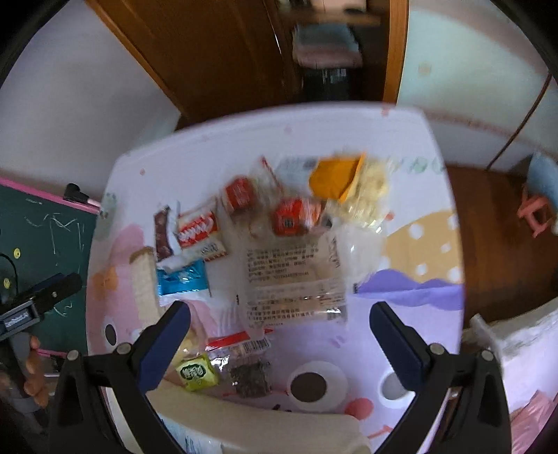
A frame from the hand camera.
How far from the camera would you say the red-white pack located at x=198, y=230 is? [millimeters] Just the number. 255
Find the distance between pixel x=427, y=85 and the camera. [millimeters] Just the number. 443
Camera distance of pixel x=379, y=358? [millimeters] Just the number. 182
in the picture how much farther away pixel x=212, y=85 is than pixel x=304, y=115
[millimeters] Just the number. 786
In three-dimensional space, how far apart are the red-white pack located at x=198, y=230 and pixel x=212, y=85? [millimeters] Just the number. 1324
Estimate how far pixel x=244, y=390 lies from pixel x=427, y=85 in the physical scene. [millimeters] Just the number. 906
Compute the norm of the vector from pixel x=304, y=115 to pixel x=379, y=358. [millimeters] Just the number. 333
